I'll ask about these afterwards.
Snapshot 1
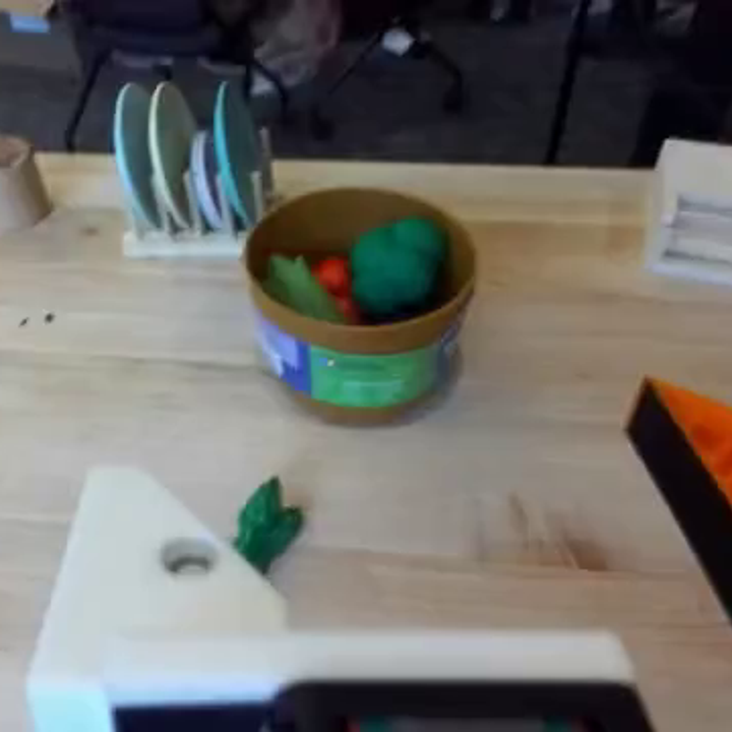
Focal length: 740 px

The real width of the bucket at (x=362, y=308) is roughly 12 centimetres.
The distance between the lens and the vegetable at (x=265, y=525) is 40 centimetres.
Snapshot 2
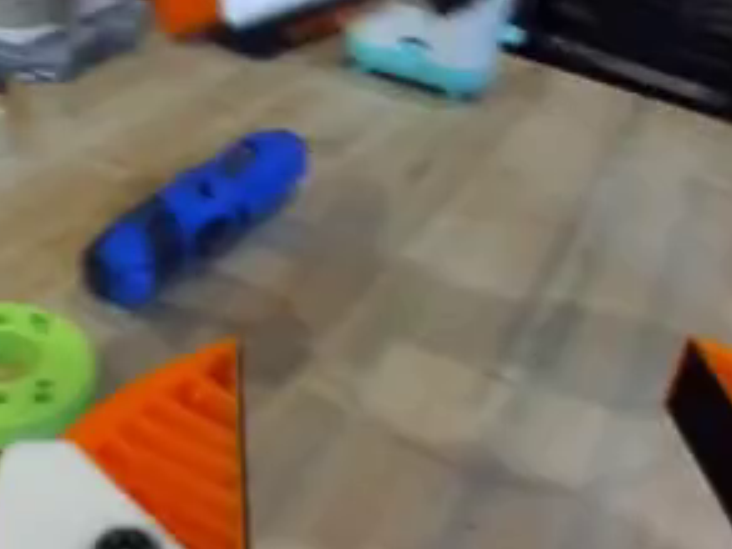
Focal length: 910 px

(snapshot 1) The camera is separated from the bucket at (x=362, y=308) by 46 centimetres.
